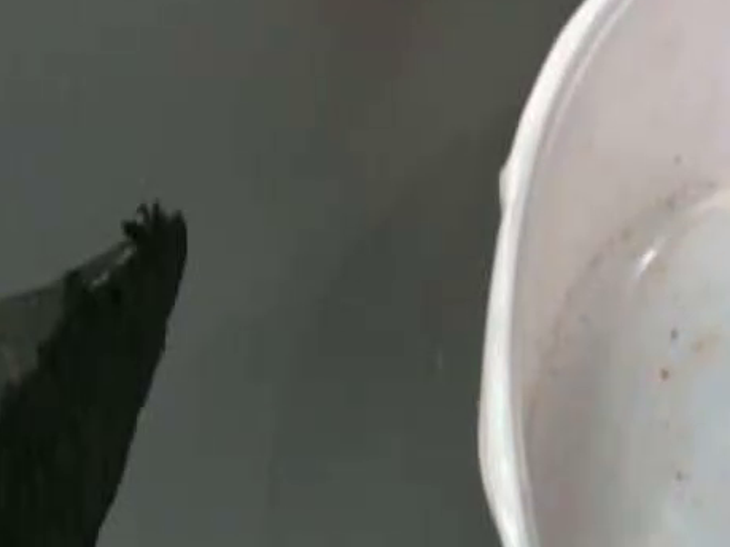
camera range to point <24, 331> ... 9 centimeters
point <692, 215> depth ... 25 centimeters
point <659, 223> camera distance ... 25 centimeters
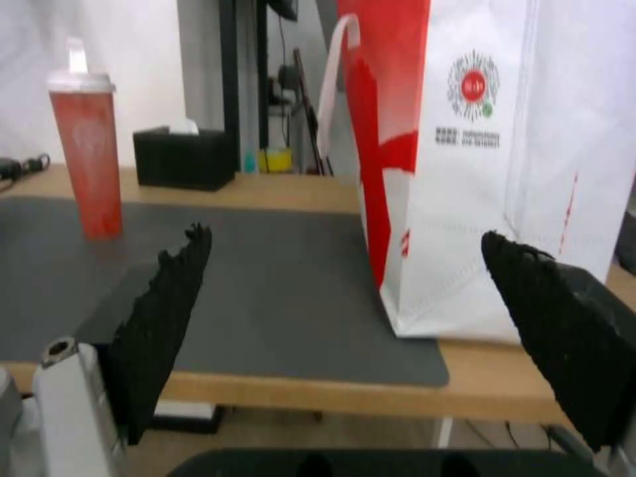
camera range to point <466, 210> ... 32 centimeters
point <48, 333> depth ... 33 centimeters
point <244, 197> camera distance ... 75 centimeters
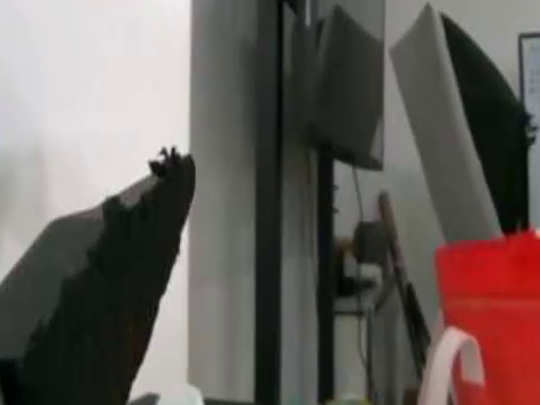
camera range to point <313, 242> ... 153 centimeters
point <247, 320> depth ... 116 centimeters
point <447, 69> camera distance ... 161 centimeters
